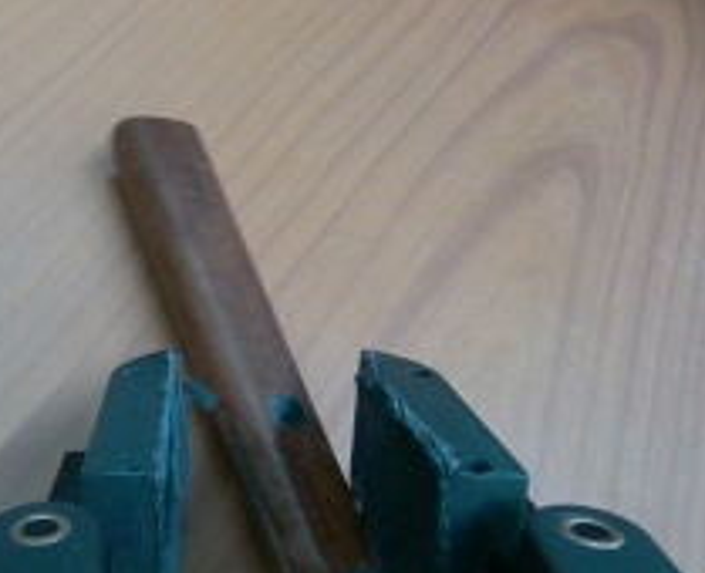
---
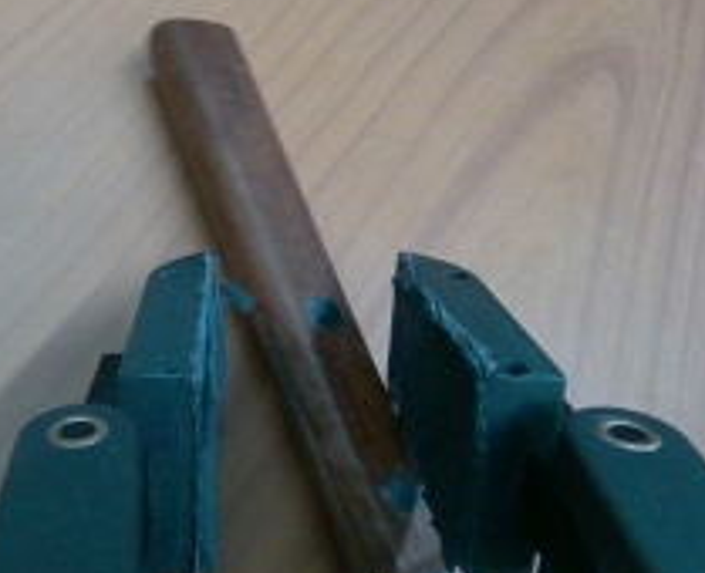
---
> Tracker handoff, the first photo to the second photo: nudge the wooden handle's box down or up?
up
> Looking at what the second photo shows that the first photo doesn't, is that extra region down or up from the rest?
down
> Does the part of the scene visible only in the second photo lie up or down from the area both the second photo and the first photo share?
down
